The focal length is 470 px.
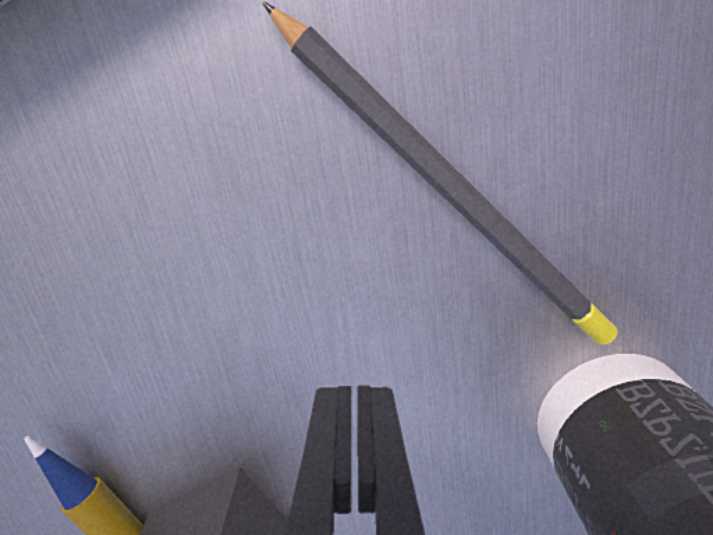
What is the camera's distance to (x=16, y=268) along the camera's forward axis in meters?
0.150

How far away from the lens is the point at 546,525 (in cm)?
19.5

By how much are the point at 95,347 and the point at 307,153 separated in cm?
9.9

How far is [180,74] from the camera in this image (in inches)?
5.11

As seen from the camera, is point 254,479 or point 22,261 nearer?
point 22,261

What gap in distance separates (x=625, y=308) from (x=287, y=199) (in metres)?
0.117

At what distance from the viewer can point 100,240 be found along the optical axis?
5.80 inches

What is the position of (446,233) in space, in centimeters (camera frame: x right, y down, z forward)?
(2.8, -1.1, 14.8)

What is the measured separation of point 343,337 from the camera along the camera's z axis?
16.1 centimetres

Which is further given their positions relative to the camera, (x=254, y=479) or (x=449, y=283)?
(x=254, y=479)

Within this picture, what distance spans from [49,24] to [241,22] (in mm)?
51

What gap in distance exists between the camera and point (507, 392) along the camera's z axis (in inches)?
6.70

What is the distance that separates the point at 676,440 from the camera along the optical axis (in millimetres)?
127

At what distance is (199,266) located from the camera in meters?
0.151

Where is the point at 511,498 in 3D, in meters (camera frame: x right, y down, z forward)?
(0.062, 0.092, 0.189)

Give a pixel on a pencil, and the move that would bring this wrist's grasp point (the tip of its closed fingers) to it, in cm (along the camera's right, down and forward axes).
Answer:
[439,173], offset (2.4, -5.0, 4.8)

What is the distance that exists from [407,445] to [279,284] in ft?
0.262
